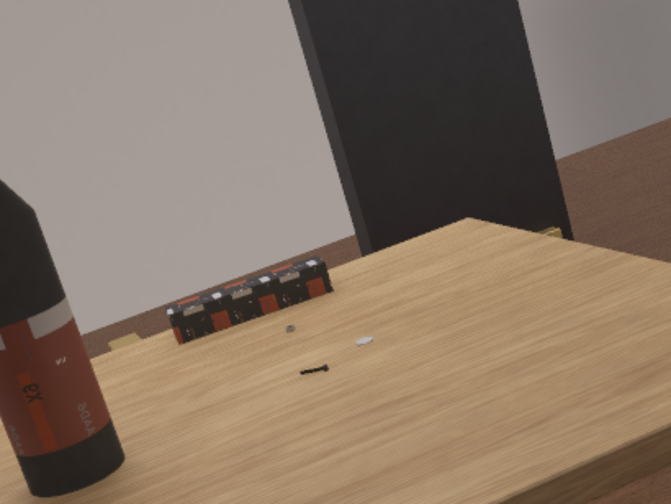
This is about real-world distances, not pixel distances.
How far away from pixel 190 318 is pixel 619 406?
625mm

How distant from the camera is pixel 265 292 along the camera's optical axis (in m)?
1.390

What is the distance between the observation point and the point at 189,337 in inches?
54.23

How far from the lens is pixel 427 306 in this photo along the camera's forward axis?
1.245 m

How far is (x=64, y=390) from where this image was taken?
100.8 cm

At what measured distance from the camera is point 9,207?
98.8 cm

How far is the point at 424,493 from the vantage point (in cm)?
82.6

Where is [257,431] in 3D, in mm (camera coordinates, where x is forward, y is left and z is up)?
(1036, 67, -155)

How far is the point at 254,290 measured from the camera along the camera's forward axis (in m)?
1.387

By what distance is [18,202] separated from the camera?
1001 mm

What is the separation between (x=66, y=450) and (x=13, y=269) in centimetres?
16.0

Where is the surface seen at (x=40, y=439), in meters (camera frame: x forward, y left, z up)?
(1.009, 0.249, -0.158)

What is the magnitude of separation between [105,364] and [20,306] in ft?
1.352

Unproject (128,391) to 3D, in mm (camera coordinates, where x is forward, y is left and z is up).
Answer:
(1257, 216, -146)

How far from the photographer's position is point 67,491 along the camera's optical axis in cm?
102.0
